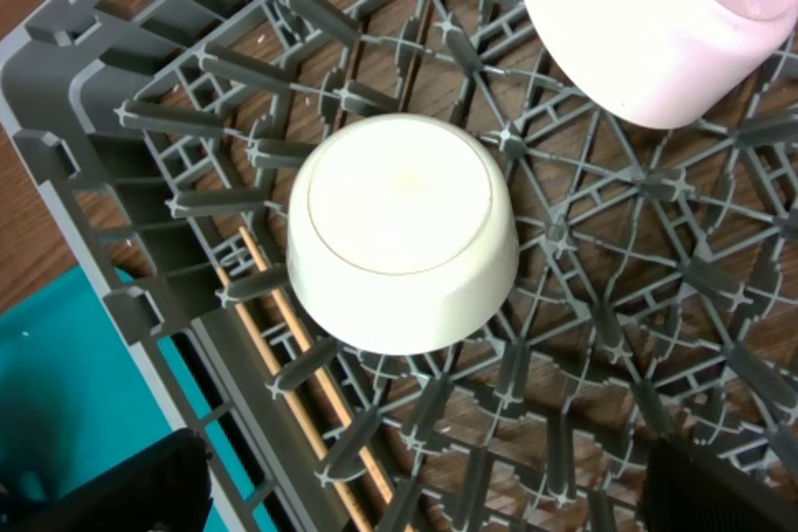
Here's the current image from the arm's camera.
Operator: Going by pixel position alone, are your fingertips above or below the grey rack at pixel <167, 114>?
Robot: below
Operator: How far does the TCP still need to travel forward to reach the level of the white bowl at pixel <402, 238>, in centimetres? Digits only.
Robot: 13.8
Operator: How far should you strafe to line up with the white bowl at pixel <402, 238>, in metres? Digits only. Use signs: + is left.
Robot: +0.010
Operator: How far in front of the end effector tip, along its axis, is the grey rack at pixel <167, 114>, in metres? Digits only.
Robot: 0.226
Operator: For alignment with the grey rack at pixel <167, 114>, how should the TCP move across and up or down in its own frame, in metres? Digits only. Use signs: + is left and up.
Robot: (+0.142, +0.024)
